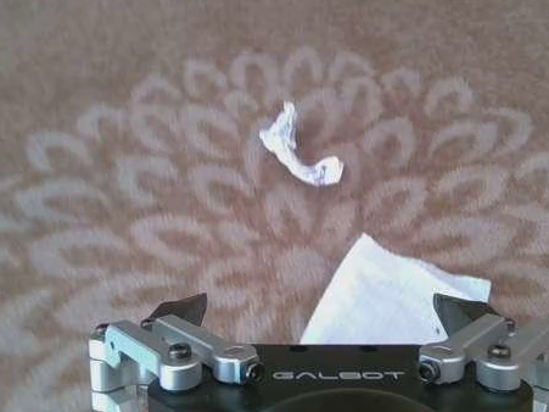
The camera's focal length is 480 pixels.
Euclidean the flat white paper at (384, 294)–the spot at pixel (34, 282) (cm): 21
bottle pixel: no bottle in this image
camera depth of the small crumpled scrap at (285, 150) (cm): 34
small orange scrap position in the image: not in frame
